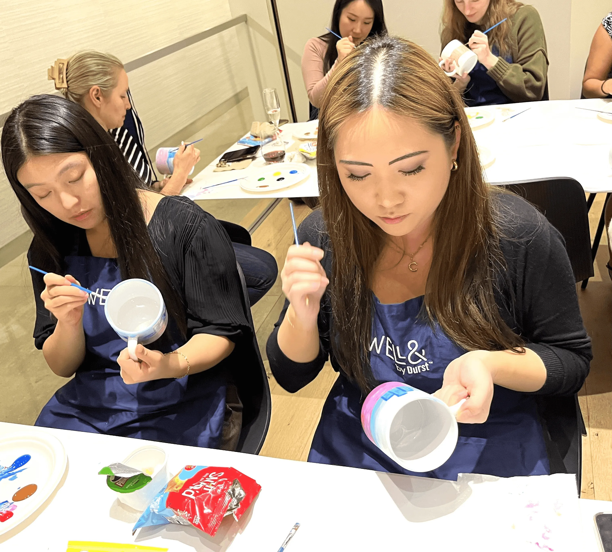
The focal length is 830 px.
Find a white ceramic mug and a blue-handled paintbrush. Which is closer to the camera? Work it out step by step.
White ceramic mug: pixel (410, 425), depth ≈ 94.6 cm
Blue-handled paintbrush: pixel (71, 284), depth ≈ 123.1 cm
Comparison: 94.6 < 123.1
Answer: white ceramic mug
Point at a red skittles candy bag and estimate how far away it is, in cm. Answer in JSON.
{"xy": [212, 497], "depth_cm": 92.4}
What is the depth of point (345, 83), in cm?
101.4
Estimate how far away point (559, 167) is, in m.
1.610
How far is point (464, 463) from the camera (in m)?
1.080
